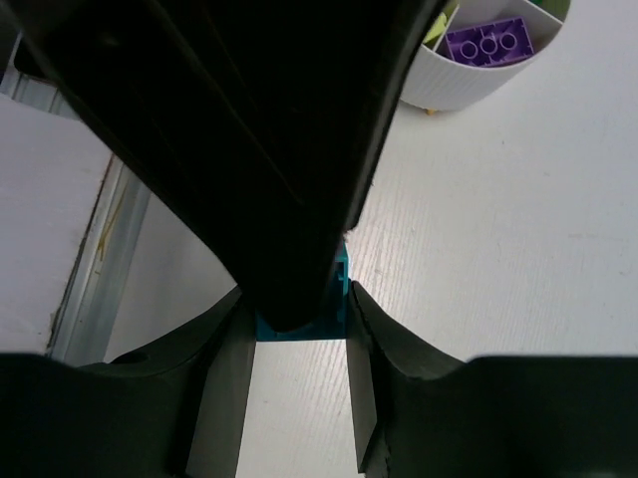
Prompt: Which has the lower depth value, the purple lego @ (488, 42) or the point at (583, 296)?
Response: purple lego @ (488, 42)

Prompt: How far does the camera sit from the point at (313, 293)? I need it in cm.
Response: 9.6

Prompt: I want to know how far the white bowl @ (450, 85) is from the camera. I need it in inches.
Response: 11.5

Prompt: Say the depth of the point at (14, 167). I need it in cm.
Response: 30.9

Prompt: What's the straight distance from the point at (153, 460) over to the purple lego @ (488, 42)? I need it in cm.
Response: 32.7

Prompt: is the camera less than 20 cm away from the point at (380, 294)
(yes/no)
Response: no

